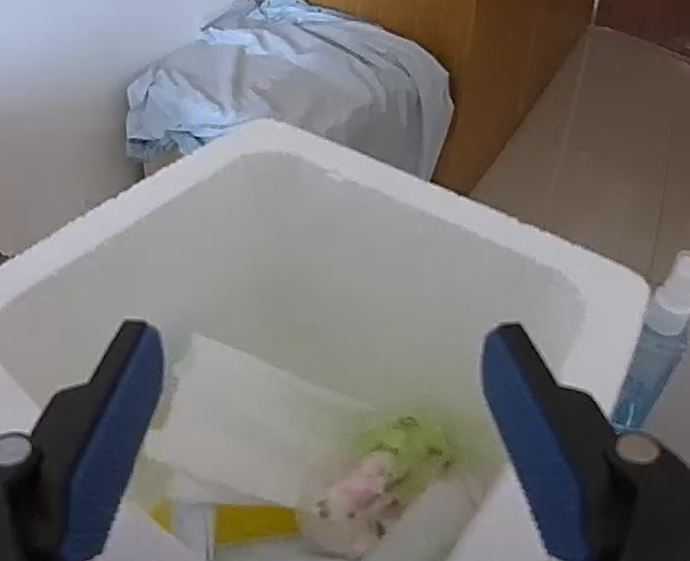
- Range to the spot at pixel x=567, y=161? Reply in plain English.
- Judging by eye, the spot at pixel x=567, y=161 is 2.0 m from the camera.
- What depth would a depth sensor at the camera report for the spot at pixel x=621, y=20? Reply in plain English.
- In this image, the depth of the spot at pixel x=621, y=20 is roughly 3.1 m.
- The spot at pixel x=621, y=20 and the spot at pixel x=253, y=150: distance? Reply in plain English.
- Going straight from the spot at pixel x=621, y=20 to the spot at pixel x=253, y=150 covers 3.6 m.
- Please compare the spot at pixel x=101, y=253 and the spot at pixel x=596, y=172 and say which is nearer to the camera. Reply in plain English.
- Between the spot at pixel x=101, y=253 and the spot at pixel x=596, y=172, the one more in the foreground is the spot at pixel x=101, y=253.
